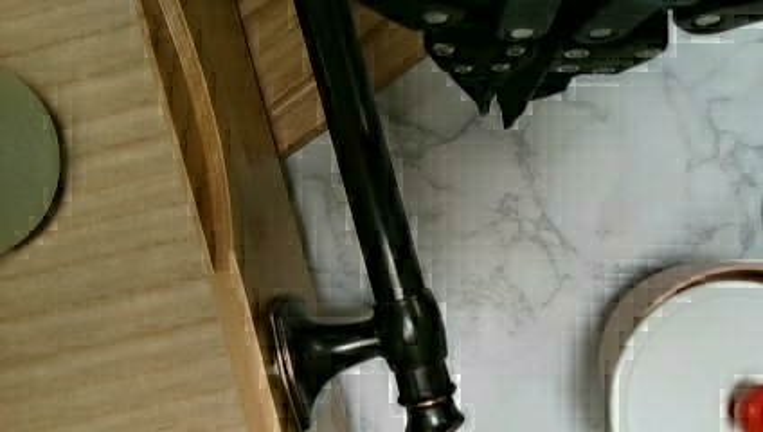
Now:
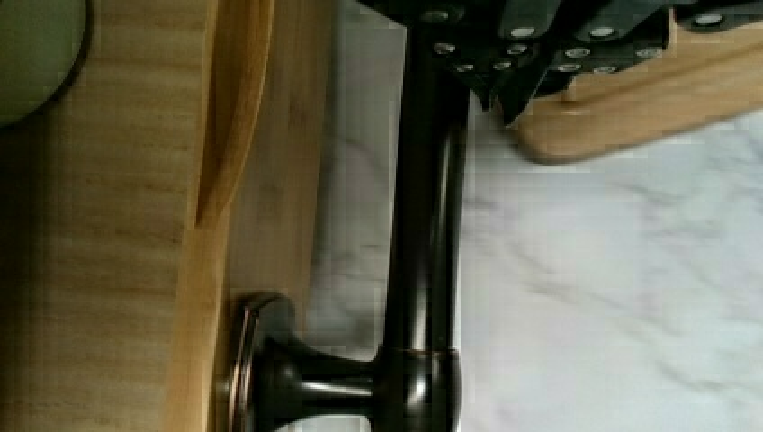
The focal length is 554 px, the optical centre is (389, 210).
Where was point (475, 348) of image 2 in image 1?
hidden
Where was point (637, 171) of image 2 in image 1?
[308, 164]
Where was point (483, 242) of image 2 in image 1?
hidden
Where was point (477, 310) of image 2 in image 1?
hidden
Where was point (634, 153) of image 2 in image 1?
[301, 151]
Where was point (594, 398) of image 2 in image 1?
hidden
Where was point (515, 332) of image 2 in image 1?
hidden
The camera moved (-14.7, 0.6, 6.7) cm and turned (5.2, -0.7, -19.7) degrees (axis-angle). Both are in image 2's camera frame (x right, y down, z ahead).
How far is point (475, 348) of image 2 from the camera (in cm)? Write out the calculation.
Match in image 1: hidden, so can't triangulate
Depth by eye ≈ 24.8 cm
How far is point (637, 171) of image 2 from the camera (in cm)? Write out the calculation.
Match in image 1: (308, 164)
Lens distortion: small
Corrected for the turn = (308, 164) rotated by (-5.2, 0.7, 19.7) degrees = (327, 190)
Shift in x = 327 - 637 = -310 px
Pixels from centre = 327 - 389 = -62 px
Depth = (focal length * move right - pixels from centre * move ahead) / shift = (554 * (-14.7) - (-62) * 6.7) / (-310) = (-8143.8 - (-415.4)) / (-310) = -7728.4 / (-310) = 24.9 cm
